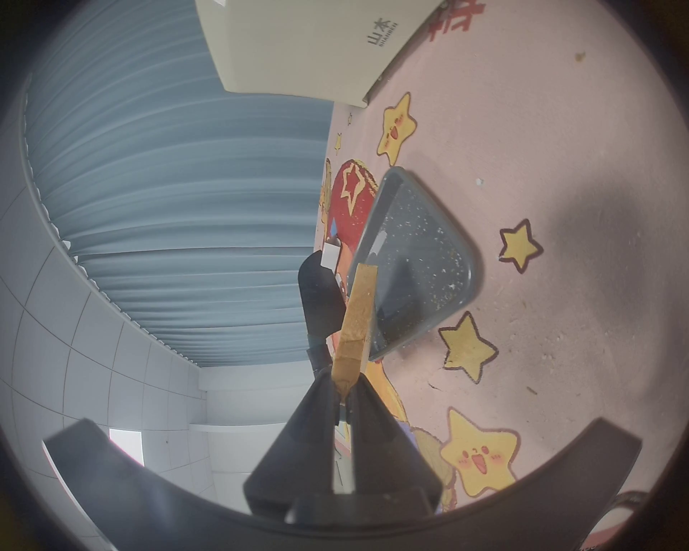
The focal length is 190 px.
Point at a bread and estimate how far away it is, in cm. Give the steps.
Position in the image: (357, 323)
Endpoints: (341, 329), (370, 336)
Size in the image = √((370 − 341)² + (336 − 329)²) = 30 px
Real size ≈ 1.5 cm
Depth = focal length × real size / size in the image = 190 × 1.5 / 30 = 9.5 cm
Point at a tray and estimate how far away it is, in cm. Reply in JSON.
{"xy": [430, 258], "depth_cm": 10.1}
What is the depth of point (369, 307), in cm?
9.5
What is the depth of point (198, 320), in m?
1.683
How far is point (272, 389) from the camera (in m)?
3.188
